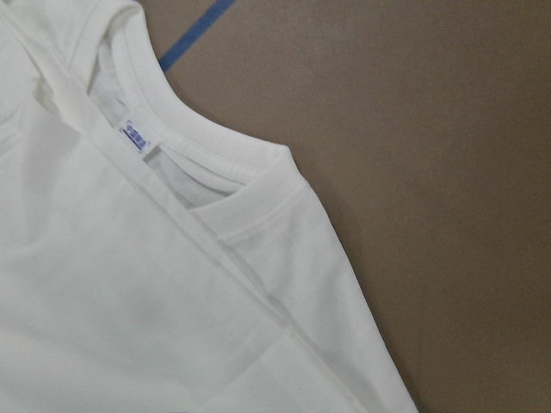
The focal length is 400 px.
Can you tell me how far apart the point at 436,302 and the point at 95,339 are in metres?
0.198

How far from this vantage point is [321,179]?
0.218 meters

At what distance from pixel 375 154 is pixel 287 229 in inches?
2.43

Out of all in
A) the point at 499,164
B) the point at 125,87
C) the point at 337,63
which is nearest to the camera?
the point at 499,164

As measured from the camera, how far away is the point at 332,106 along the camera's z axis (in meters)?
0.220

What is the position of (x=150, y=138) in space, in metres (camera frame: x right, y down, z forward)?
(-0.078, -0.041, 0.246)

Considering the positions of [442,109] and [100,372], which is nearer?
[442,109]

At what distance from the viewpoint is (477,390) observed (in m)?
0.187

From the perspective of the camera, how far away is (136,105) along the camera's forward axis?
0.250m

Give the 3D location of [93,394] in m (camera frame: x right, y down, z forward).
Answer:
(-0.110, 0.114, 0.239)

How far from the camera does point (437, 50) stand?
0.684 feet

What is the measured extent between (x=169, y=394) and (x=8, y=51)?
0.878 feet

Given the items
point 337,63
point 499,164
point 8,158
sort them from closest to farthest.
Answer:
point 499,164 < point 337,63 < point 8,158

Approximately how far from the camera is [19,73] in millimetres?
285

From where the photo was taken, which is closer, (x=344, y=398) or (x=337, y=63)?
(x=344, y=398)

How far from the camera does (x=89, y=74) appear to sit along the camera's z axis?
26.7 cm

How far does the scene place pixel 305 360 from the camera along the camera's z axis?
205 mm

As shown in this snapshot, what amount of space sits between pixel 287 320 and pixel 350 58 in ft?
0.483

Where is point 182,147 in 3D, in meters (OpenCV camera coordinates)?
(-0.057, -0.035, 0.239)

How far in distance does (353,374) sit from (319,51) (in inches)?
6.88

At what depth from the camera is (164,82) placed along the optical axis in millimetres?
245

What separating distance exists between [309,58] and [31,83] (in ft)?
0.656

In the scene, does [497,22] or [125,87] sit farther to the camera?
[125,87]
